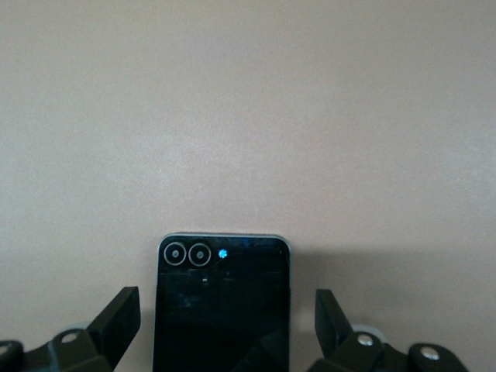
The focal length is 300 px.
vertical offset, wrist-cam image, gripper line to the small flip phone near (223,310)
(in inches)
Down: 0.2 inches.
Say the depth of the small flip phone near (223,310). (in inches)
6.2 inches.
